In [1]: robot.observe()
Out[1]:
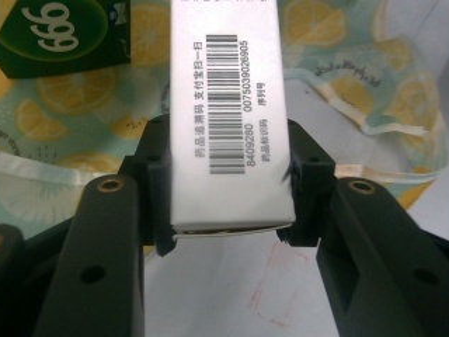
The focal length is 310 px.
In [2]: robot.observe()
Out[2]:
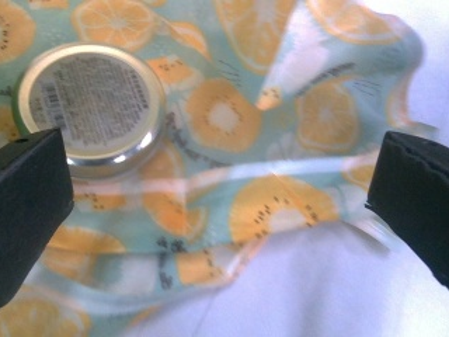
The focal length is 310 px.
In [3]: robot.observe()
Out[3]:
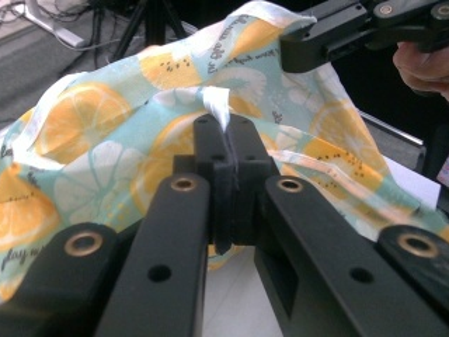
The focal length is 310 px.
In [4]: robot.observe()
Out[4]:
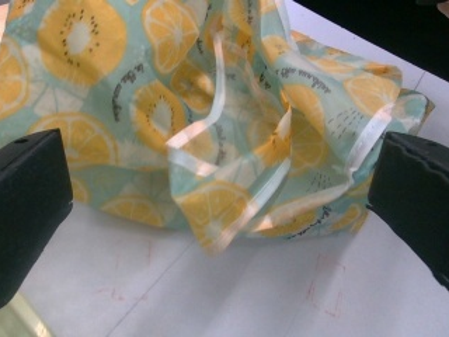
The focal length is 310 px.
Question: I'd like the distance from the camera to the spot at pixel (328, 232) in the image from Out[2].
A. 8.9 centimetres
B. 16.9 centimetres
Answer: B.

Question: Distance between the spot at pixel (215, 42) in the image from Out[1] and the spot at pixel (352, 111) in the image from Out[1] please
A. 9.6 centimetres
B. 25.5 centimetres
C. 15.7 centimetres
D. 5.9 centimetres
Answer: C.

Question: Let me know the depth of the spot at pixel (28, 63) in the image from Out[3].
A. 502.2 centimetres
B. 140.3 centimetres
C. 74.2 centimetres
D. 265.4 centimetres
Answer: B.

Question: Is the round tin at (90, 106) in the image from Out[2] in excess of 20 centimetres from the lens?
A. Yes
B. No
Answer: B.

